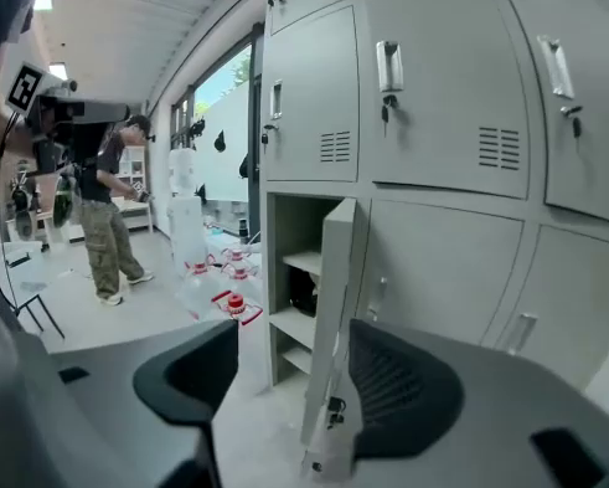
The surface at (148, 148) vs the door at (333, 313): is the first one nearer the camera?
a: Yes b: No
b: No
Which sits in front relative to the camera, the surface at (371, 216) or the surface at (274, 370)?
a: the surface at (371, 216) b: the surface at (274, 370)
a: the surface at (371, 216)
How far off is the surface at (449, 301) from whoever took this picture?
a: 4.8 inches b: 7.3 inches c: 11.1 inches d: 3.1 inches
c: 11.1 inches
Which is nearer to us in this shot, the surface at (175, 90) or the surface at (337, 57)?
a: the surface at (337, 57) b: the surface at (175, 90)
a: the surface at (337, 57)
Let me know the depth of the surface at (401, 252).
a: 12.6 inches b: 1.4 inches c: 2.9 inches d: 6.0 inches
a: 12.6 inches
